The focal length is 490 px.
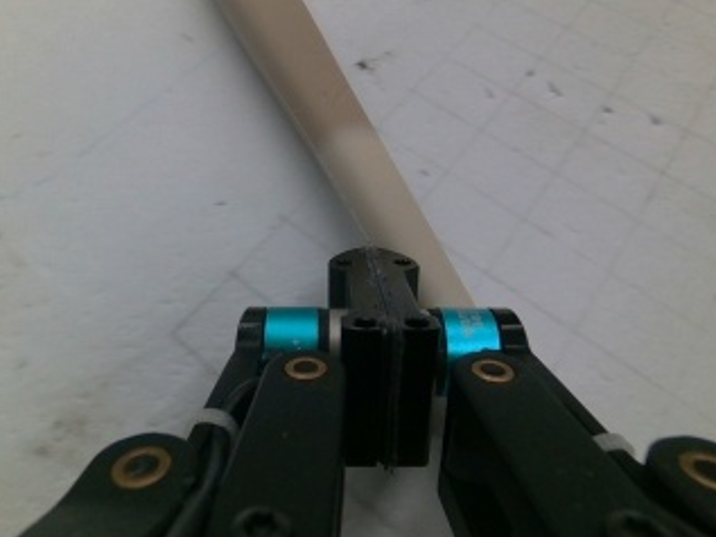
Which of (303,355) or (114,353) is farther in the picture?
(114,353)

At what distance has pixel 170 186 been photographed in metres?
0.122

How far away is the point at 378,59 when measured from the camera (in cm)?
15.2

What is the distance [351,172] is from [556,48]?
9.6 cm

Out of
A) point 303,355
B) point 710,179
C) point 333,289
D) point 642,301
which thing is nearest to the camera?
point 303,355

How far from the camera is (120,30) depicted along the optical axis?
5.84 inches

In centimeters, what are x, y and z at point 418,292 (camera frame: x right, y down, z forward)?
(1.2, 0.5, 9.8)

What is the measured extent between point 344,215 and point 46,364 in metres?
0.072

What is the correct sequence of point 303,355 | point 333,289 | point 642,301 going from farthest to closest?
1. point 642,301
2. point 333,289
3. point 303,355

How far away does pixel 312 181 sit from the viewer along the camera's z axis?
12.1 cm

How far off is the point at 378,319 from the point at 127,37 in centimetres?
13.0

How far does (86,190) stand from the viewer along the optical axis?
11.9 centimetres

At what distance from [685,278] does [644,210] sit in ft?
0.066

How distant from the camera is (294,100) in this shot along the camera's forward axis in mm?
126

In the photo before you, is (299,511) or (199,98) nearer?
(299,511)

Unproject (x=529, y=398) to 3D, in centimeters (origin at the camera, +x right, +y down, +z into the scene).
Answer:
(2.2, 1.7, 6.5)

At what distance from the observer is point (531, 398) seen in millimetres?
65

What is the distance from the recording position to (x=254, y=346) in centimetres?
7.9

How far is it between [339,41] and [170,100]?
0.056 metres

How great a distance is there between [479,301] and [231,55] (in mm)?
105

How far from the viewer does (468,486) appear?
6.9cm

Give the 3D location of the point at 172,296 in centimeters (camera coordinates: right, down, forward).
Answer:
(-4.2, 0.6, 10.8)

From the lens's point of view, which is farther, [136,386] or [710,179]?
[710,179]
